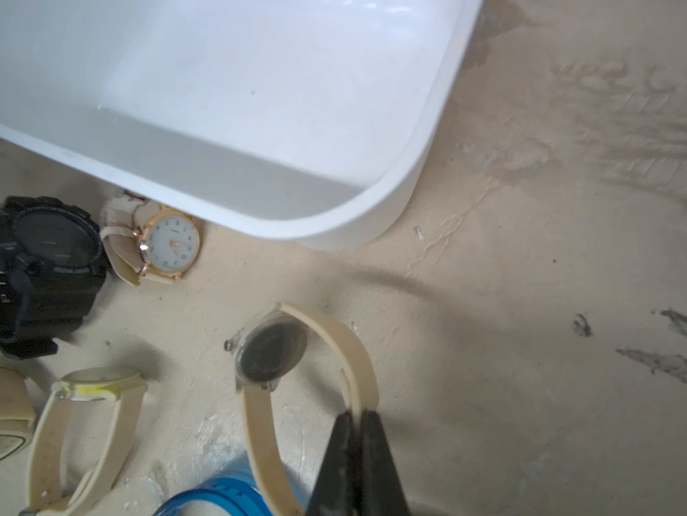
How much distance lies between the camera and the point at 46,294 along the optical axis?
0.17 metres

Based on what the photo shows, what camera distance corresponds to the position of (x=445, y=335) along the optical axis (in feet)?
0.49

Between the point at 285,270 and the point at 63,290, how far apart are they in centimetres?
11.6

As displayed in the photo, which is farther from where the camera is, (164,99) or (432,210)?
(164,99)

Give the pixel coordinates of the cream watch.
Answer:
(271, 353)

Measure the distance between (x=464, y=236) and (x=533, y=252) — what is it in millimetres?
31

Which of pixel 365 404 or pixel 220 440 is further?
pixel 220 440

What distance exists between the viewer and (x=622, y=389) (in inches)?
5.03

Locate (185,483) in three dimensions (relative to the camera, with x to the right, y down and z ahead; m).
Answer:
(-0.078, 0.103, 0.163)

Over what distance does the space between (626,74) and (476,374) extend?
0.16 metres

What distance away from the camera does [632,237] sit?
0.14 meters

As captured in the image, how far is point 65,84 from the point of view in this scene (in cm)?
20.8

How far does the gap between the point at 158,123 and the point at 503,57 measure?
215 mm

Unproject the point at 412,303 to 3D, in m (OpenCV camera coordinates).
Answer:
(0.033, 0.020, 0.155)

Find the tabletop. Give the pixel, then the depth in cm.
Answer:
(598, 268), 13.9 cm

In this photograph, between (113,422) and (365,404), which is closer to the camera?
(365,404)

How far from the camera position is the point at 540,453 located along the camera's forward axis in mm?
130

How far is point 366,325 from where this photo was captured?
0.519 ft

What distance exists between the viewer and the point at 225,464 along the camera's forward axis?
6.31 inches
